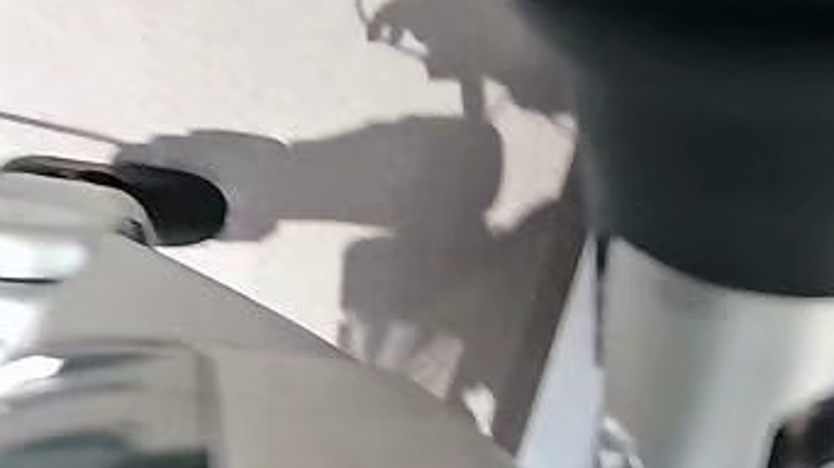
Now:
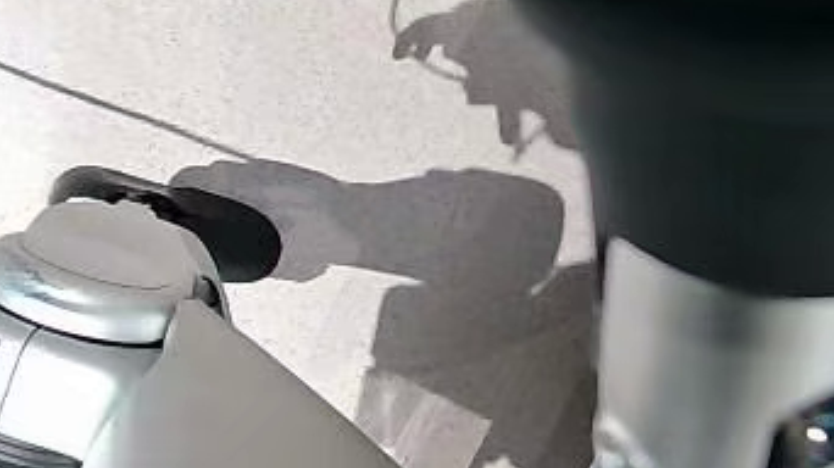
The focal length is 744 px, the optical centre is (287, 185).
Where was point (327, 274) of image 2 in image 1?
[278, 229]
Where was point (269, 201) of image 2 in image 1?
[212, 166]
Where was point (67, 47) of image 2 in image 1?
out of view
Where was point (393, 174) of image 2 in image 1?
[329, 121]
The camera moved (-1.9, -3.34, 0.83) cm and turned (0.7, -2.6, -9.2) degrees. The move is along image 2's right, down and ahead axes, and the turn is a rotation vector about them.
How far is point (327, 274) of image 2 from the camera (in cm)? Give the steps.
Same point in image 1: (278, 229)
Lens distortion: small
With the camera's turn undone = (278, 229) rotated by (-0.7, 2.6, 9.2) degrees = (304, 239)
Disparity in y = 239 - 274 = -35 px
Pixels from centre = 239 - 185 = 54 px
Depth = (focal length * move down - pixels from centre * move ahead) / disparity = (744 * (-3.34) - 54 * 0.83) / (-35) = (-2484.96 - 44.82) / (-35) = -2529.78 / (-35) = 72.3 cm
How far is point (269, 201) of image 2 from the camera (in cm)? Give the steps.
Same point in image 1: (212, 166)
Lens distortion: small
With the camera's turn undone = (212, 166) rotated by (-0.7, 2.6, 9.2) degrees = (249, 166)
Disparity in y = 166 - 201 = -35 px
Pixels from centre = 166 - 185 = -19 px
Depth = (focal length * move down - pixels from centre * move ahead) / disparity = (744 * (-3.34) - (-19) * 0.83) / (-35) = (-2484.96 - (-15.77)) / (-35) = -2469.19 / (-35) = 70.5 cm
